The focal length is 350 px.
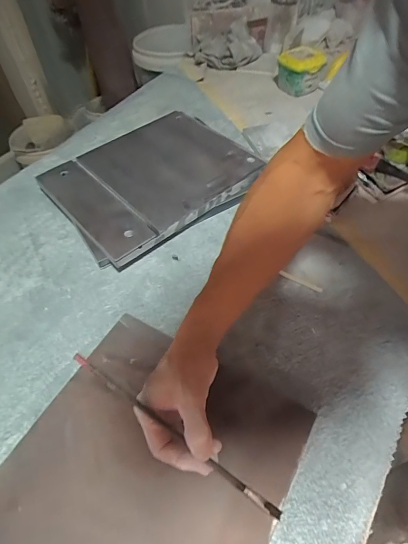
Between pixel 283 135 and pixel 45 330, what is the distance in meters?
0.623

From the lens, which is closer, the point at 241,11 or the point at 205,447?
the point at 205,447

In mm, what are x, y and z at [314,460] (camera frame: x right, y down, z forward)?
(127, 218, 402)

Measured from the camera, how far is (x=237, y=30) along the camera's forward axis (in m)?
0.968

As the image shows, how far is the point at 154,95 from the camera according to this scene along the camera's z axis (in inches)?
36.83

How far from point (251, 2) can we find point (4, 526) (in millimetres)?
1273

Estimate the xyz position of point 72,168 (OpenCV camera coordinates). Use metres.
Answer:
(-0.260, -0.206, 0.691)

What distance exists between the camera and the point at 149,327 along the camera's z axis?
0.501 metres

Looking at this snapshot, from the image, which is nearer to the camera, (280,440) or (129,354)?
(280,440)

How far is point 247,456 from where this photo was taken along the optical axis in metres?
0.390

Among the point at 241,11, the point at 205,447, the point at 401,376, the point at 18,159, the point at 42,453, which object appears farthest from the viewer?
the point at 18,159

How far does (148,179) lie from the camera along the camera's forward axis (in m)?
0.679

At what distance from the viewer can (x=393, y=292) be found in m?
0.530

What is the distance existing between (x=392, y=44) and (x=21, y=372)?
1.782ft

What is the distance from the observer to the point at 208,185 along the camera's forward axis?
0.635 m

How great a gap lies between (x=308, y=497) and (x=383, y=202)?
0.504m

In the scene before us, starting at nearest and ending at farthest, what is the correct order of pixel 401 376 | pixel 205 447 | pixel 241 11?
pixel 205 447 < pixel 401 376 < pixel 241 11

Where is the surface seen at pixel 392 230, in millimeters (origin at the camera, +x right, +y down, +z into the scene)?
(320, -70, 590)

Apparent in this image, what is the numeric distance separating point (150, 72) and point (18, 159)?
0.766 metres

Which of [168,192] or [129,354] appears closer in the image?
[129,354]

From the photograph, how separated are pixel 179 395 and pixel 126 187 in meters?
0.438

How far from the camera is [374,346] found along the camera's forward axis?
0.480 meters

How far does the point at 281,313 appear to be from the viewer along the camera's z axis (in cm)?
51.9
